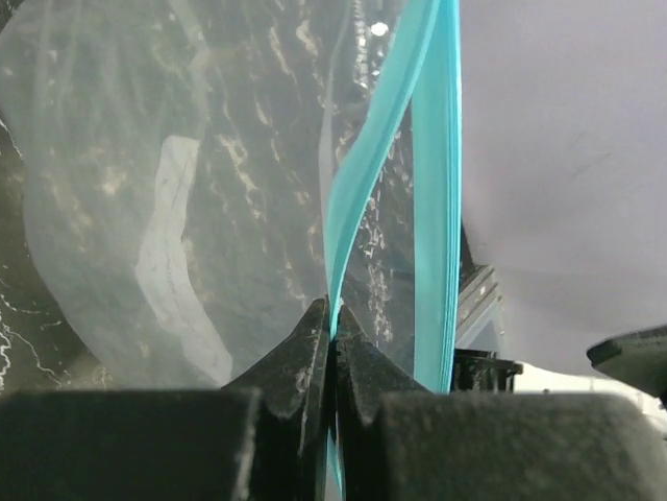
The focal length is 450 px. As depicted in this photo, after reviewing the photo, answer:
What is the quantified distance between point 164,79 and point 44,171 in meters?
0.136

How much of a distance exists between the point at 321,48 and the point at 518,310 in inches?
22.91

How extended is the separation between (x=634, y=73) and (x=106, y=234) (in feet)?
2.137

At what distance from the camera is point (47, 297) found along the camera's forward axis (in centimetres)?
33.3

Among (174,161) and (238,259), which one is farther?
(238,259)

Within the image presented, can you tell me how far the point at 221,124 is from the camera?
1.483ft

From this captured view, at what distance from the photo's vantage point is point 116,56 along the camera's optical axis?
382mm

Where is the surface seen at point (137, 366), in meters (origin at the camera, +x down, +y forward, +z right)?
(0.097, 0.376, -0.164)

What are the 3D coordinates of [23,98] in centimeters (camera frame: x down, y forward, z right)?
(-11.2, 33.0, -22.8)

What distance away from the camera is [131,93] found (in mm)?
389

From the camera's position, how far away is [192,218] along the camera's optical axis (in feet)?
1.395

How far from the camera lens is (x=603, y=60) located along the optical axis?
1.946 feet

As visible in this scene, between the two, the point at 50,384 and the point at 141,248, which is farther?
the point at 141,248

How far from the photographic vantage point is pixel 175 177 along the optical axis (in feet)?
1.362

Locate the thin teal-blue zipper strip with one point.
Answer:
(438, 157)

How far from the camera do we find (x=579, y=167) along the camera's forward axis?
66.2cm

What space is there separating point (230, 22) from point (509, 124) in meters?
0.455

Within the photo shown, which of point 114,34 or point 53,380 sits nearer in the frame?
point 53,380
